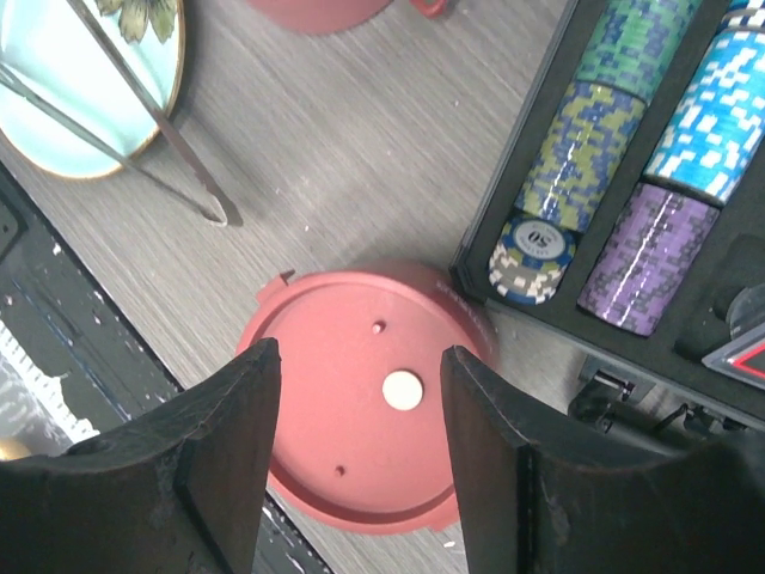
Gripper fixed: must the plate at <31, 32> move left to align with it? No
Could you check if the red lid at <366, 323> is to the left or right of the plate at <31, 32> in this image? Right
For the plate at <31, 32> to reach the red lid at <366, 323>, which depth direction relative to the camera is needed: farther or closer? Closer
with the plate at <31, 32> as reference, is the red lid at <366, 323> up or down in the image Down
